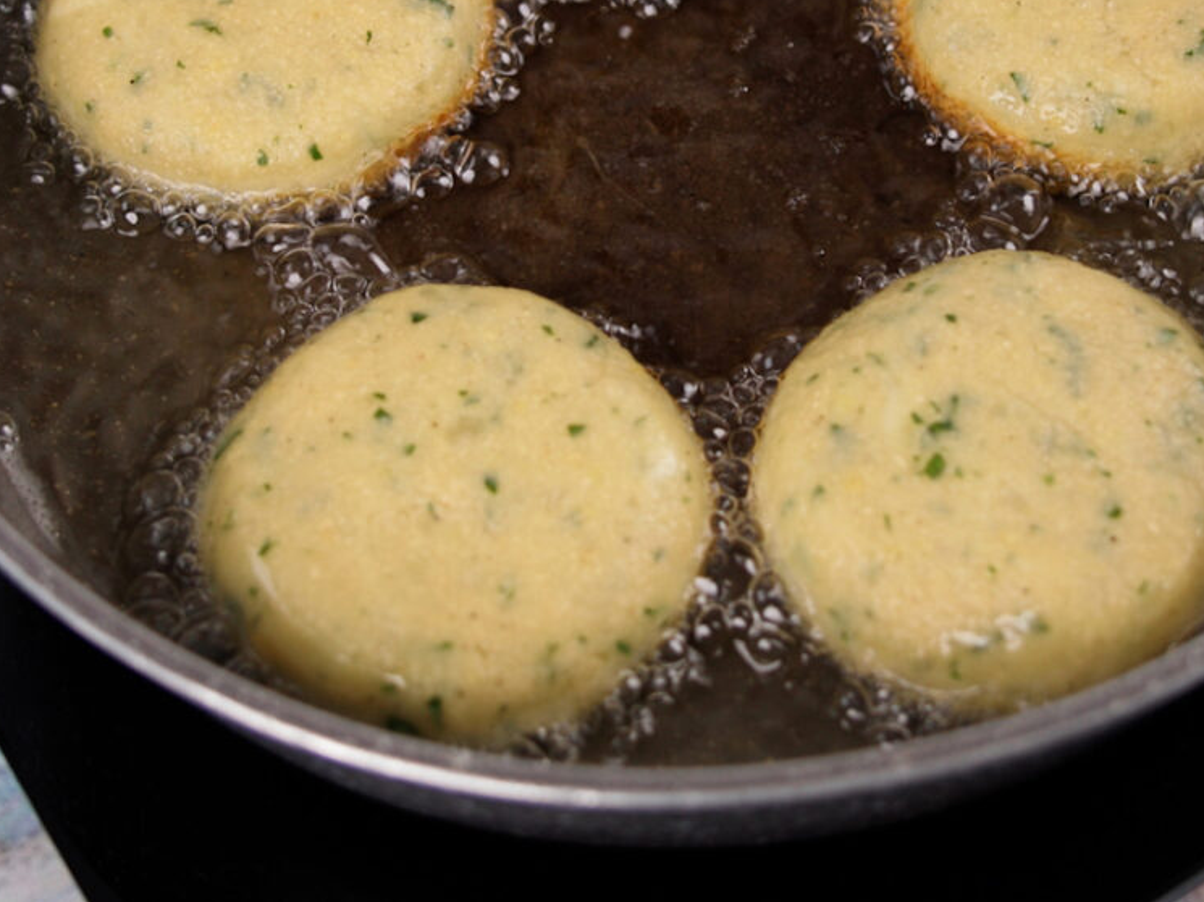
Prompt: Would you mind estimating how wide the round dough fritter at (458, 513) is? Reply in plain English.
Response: The real width of the round dough fritter at (458, 513) is roughly 7.7 cm.

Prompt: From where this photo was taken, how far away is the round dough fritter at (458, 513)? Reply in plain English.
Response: The distance from the camera to the round dough fritter at (458, 513) is 42.6 cm.

